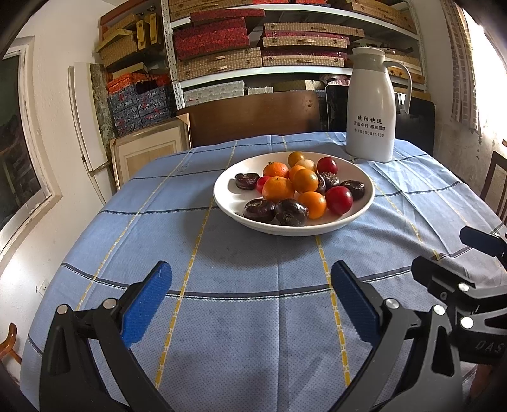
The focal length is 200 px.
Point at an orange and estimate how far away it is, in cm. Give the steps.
Position in the image: (314, 201)
Edge pixels: (306, 191), (322, 215)
Apparent span = √((322 - 306)² + (215 - 191)²) = 29 px
Physical span ≈ 3.6 cm
Distance = focal length × physical span / apparent span = 200 × 3.6 / 29 = 24.8 cm
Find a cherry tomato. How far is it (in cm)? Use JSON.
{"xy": [338, 196], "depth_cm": 23.2}
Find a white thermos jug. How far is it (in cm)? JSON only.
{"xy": [372, 106], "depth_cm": 34.2}
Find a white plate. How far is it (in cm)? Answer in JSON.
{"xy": [231, 199], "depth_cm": 30.9}
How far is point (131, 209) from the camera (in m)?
0.354
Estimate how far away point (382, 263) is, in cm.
18.1
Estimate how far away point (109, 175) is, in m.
1.176
